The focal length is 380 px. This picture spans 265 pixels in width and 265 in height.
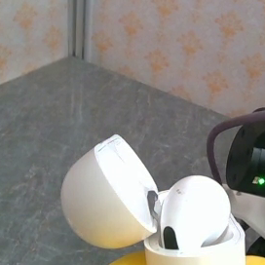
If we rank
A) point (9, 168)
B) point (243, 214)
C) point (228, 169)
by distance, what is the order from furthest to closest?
1. point (9, 168)
2. point (243, 214)
3. point (228, 169)

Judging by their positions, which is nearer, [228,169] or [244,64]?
[228,169]

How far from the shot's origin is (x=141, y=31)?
2.717 ft

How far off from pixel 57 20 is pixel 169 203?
832 millimetres

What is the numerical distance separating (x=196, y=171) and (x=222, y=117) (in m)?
0.19

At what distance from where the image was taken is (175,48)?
0.80 metres

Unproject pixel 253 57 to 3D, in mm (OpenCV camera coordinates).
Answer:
(233, -146, 715)

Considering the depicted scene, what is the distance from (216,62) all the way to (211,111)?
102 mm

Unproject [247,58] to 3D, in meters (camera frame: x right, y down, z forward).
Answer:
(0.224, -0.144, 0.723)

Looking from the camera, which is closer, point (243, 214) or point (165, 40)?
point (243, 214)

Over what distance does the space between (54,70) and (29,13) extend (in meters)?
0.12

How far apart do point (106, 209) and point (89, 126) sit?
585 mm

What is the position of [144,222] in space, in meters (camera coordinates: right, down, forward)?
(0.003, 0.019, 0.079)

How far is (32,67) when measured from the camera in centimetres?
84.4

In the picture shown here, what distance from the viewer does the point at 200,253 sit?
69mm

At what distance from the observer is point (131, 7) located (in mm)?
815

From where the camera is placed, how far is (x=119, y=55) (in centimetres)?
88.8

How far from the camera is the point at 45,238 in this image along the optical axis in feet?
1.52

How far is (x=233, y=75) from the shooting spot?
2.475ft

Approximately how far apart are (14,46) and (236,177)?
608 millimetres

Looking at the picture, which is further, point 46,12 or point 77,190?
point 46,12

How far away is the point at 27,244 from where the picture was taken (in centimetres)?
45.4

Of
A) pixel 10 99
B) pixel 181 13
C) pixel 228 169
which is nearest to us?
pixel 228 169
